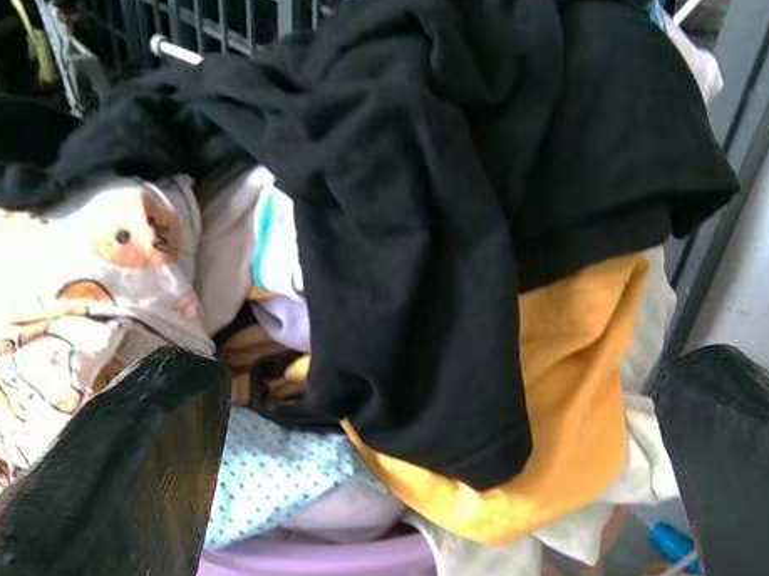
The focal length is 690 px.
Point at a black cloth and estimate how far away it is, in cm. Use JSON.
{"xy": [476, 138], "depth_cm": 28.4}
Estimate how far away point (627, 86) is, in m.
0.30
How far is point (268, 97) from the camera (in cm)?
30.3
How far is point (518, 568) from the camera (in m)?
0.36
